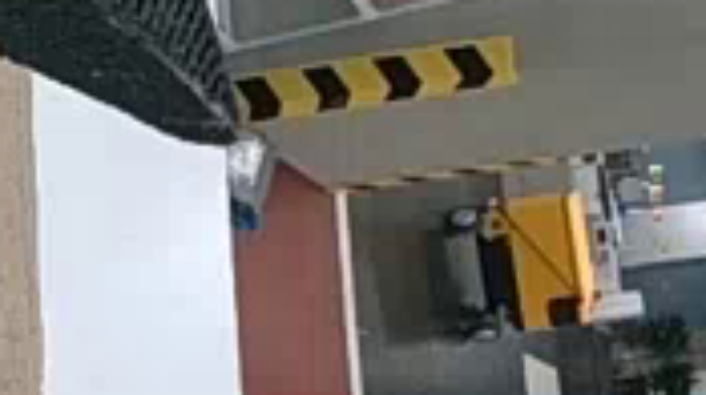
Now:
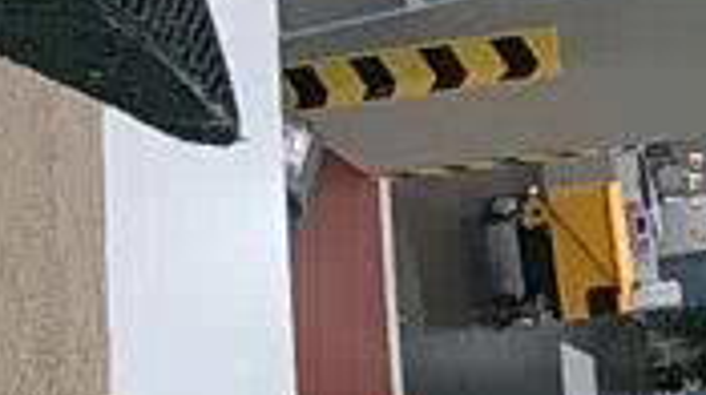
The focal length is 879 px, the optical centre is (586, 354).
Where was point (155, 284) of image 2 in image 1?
[90, 272]
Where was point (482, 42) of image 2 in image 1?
[436, 51]
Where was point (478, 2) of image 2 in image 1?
[430, 11]
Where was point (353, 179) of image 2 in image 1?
[308, 191]
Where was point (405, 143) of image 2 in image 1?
[360, 154]
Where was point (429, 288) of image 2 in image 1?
[390, 302]
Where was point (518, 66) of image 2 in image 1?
[472, 75]
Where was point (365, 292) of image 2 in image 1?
[323, 304]
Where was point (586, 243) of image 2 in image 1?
[547, 254]
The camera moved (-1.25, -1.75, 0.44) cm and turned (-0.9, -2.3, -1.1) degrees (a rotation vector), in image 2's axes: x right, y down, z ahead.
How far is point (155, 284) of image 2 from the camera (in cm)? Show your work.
In image 1: (90, 272)
Lens distortion: small
Corrected for the turn = (90, 272) rotated by (0.9, 2.3, 1.1) degrees = (136, 251)
Shift in y = 251 - 284 = -33 px
Pixels from centre = 251 - 354 = -103 px
Depth = (focal length * move down - pixels from centre * move ahead) / shift = (879 * (-1.75) - (-103) * 0.44) / (-33) = (-1538.25 - (-45.32)) / (-33) = -1492.93 / (-33) = 45.2 cm
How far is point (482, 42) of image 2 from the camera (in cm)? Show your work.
In image 1: (436, 51)
Lens distortion: small
Corrected for the turn = (436, 51) rotated by (0.9, 2.3, 1.1) degrees = (477, 35)
Shift in y = 35 - 42 = -7 px, too small to triangulate
Depth ~ 222.9 cm
